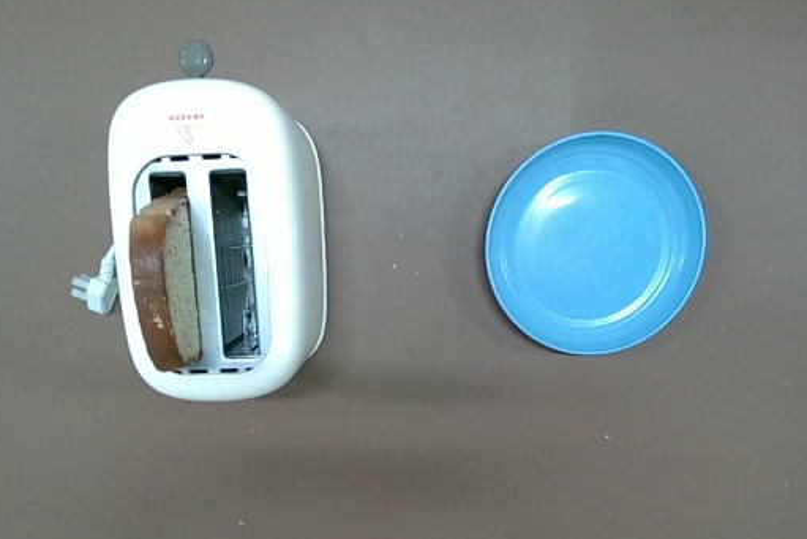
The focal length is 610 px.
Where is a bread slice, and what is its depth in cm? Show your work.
Pixel: (158, 229)
Opposite edges: (157, 200), (171, 370)
Apparent span = sqrt((171 - 157)**2 + (370 - 200)**2) = 171 px
Real span ~ 10.6 cm
Depth = focal length * real span / apparent span = 610 * 10.6 / 171 = 37.8 cm
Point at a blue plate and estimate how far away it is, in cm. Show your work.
Pixel: (597, 220)
Opposite edges: (595, 133), (595, 353)
Apparent span = 353 - 133 = 220 px
Real span ~ 19.7 cm
Depth = focal length * real span / apparent span = 610 * 19.7 / 220 = 54.6 cm
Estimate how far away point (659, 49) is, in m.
0.54
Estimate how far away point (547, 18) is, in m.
0.54
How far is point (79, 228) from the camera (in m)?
0.58
